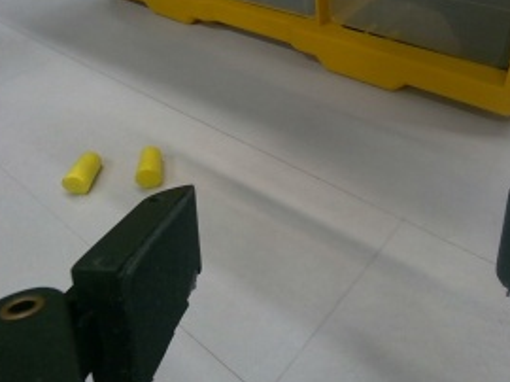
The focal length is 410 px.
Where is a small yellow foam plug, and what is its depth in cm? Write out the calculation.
Pixel: (80, 178)
Edges: (70, 192), (99, 155)
Span in the image = √((99 - 70)² + (192 - 155)²) = 47 px
Actual span ≈ 2.4 cm
Depth = focal length · actual span / span in the image = 410 · 2.4 / 47 = 20.9 cm
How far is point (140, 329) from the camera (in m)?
0.069
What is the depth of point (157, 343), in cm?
7.5
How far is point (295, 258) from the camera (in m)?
0.176
